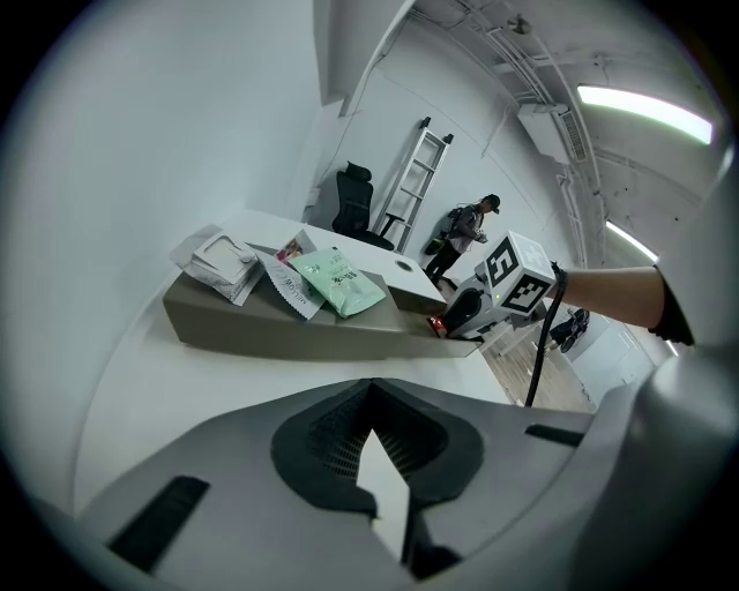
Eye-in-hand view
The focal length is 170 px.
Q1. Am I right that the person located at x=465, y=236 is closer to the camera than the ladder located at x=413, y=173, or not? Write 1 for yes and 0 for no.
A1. 0

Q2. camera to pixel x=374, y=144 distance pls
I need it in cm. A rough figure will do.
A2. 161 cm

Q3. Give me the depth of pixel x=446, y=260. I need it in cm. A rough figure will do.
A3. 258 cm

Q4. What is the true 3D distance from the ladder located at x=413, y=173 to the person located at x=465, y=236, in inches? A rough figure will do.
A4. 45 in

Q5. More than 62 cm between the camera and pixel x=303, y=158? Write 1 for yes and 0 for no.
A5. 1

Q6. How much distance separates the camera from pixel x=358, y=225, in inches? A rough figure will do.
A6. 79 in

